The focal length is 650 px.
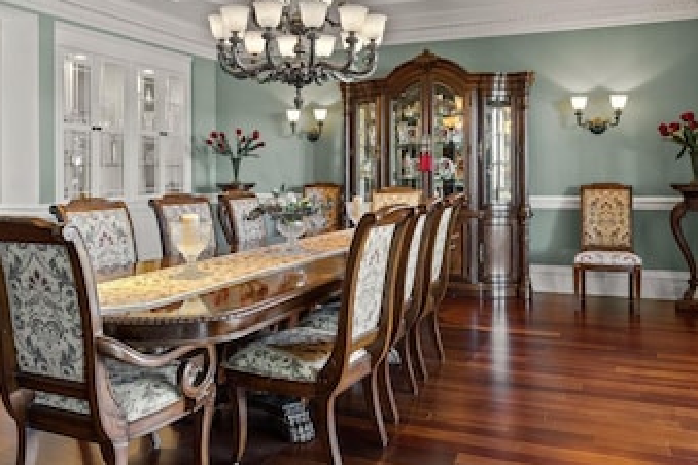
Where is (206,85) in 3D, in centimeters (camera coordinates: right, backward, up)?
(-156, -708, 164)

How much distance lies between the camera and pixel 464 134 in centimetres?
572

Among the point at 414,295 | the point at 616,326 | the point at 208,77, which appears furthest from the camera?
the point at 208,77

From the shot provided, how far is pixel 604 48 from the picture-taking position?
5.57 meters

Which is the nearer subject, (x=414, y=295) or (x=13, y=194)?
(x=414, y=295)

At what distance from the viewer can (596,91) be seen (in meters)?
5.65

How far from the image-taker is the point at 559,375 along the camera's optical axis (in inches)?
143

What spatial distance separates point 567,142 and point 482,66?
3.50ft

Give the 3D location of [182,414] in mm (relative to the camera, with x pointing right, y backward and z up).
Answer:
(-549, -2240, -591)

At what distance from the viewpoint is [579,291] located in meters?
5.42

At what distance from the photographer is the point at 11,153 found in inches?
207

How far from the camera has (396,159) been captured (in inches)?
237

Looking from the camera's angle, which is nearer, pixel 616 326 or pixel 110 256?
pixel 110 256

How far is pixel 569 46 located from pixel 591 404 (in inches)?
142

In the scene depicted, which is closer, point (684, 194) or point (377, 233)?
point (377, 233)

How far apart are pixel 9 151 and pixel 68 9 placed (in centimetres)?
126

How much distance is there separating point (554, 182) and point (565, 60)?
1102 millimetres

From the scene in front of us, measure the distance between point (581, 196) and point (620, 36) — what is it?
4.76ft

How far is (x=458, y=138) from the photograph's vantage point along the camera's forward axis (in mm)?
5765

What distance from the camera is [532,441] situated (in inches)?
111

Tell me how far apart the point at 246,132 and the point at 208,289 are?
4.90m

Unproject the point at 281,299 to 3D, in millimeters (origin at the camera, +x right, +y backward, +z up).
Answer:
(-236, -2326, -226)

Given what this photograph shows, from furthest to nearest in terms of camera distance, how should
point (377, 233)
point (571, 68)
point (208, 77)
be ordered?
1. point (208, 77)
2. point (571, 68)
3. point (377, 233)
